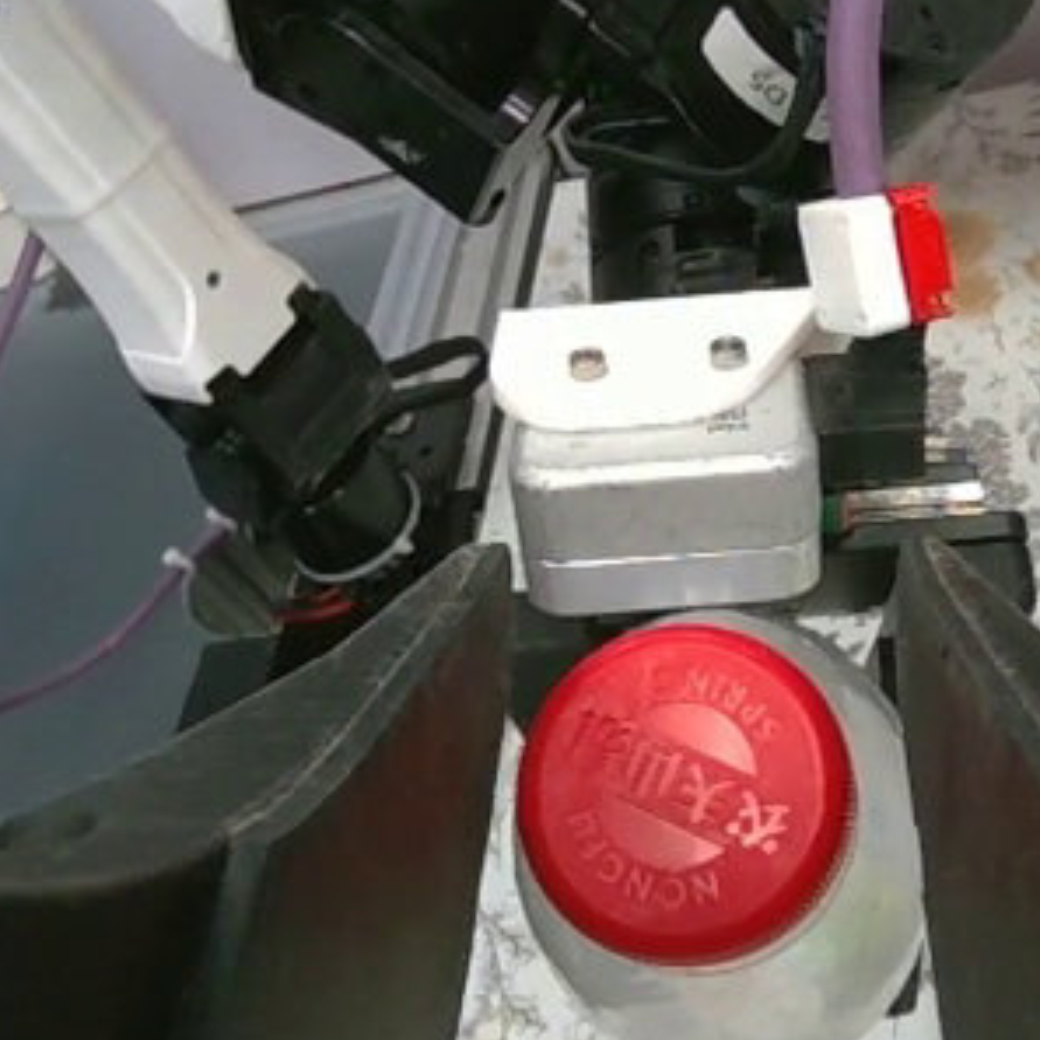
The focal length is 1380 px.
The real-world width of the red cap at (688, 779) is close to 3.0 cm.
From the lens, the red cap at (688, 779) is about 11.9 cm away.
